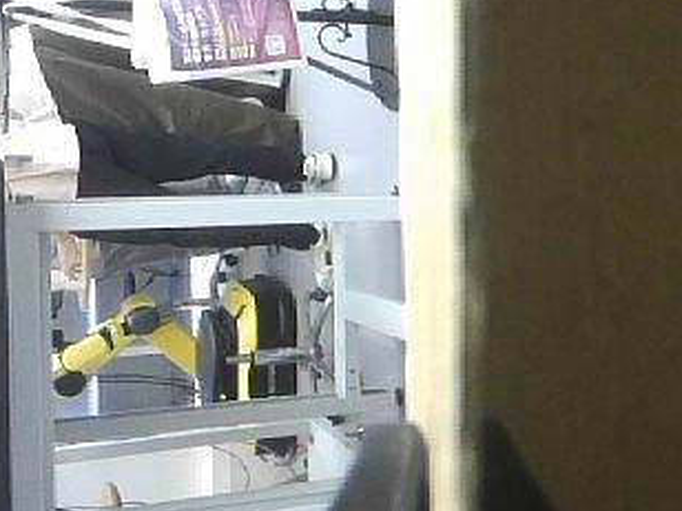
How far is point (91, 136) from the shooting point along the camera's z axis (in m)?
1.933

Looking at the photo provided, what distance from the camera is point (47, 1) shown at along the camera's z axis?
5.235ft

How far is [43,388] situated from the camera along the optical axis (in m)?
1.312

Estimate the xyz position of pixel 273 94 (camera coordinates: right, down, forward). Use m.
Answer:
(-0.138, -0.334, 2.258)

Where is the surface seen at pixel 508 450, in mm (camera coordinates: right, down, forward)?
(16, 18, 103)

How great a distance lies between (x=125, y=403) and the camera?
2.815 m

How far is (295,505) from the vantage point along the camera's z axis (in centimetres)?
141.8

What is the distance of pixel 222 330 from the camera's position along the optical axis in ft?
8.224

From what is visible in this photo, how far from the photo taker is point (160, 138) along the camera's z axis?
1.992 meters

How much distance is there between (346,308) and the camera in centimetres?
199.8

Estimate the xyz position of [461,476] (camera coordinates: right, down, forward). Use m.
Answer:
(0.011, 0.020, 0.102)

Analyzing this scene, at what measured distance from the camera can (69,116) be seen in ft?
6.252
